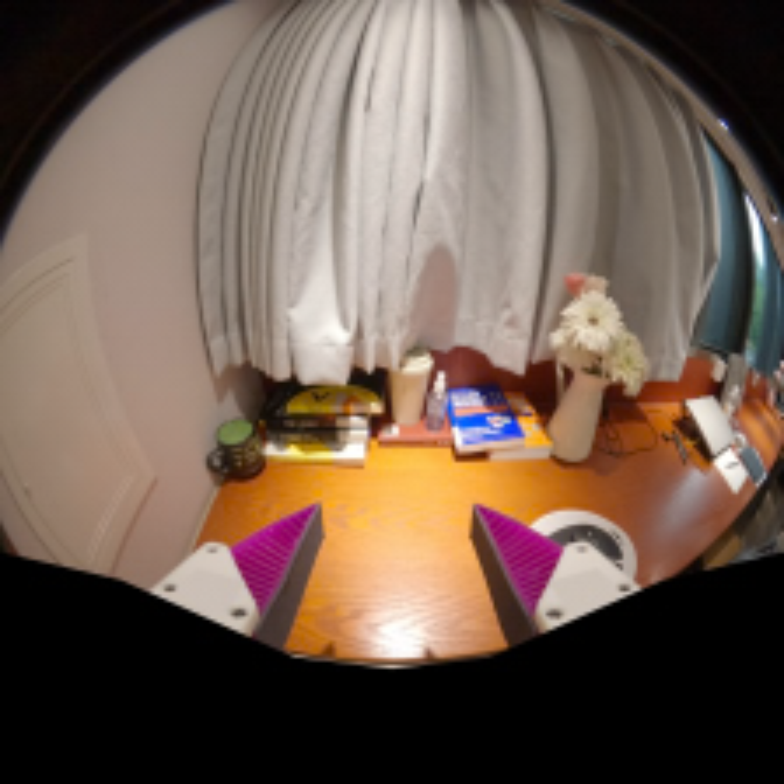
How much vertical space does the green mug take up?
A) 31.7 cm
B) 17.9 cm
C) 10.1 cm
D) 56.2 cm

C)

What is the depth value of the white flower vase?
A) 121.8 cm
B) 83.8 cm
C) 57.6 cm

C)

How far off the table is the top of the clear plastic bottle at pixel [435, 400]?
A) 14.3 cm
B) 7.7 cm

A)

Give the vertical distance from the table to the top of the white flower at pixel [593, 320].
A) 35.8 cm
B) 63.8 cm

A)

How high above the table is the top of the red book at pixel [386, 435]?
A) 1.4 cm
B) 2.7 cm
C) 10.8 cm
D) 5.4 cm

B)

